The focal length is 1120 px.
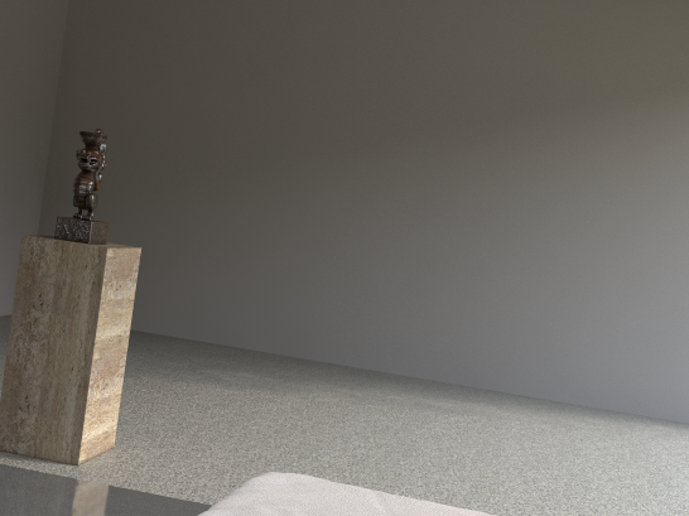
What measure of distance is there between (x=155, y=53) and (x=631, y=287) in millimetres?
3270

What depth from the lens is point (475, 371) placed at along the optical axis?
6.81 metres

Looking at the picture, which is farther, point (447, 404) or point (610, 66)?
point (610, 66)

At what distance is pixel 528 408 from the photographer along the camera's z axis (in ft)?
20.6

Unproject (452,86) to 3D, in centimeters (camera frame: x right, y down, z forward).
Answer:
(65, -104, 682)

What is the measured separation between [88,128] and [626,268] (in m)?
3.46

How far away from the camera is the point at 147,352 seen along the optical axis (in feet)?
20.4

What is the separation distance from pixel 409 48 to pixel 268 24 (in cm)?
90

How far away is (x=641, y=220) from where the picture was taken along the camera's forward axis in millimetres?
6663

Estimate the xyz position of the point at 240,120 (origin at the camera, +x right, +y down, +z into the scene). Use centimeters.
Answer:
(-65, -86, 701)

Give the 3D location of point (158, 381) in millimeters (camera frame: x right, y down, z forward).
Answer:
(-890, 591, 5312)

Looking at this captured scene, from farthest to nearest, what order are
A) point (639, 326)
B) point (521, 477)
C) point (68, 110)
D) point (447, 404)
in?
point (68, 110) → point (639, 326) → point (447, 404) → point (521, 477)

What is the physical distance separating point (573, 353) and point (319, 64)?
7.67 feet

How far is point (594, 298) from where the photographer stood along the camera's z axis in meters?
6.71

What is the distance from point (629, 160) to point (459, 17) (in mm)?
1324

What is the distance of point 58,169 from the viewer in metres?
7.19

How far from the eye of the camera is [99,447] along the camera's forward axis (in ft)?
12.0

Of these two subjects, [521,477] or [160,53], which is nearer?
[521,477]

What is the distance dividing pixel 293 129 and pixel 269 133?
154 mm

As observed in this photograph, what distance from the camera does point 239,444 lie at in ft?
13.7

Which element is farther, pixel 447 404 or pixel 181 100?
pixel 181 100

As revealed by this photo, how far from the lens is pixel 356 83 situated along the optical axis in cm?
690

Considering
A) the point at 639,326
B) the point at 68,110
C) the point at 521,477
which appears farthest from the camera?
the point at 68,110
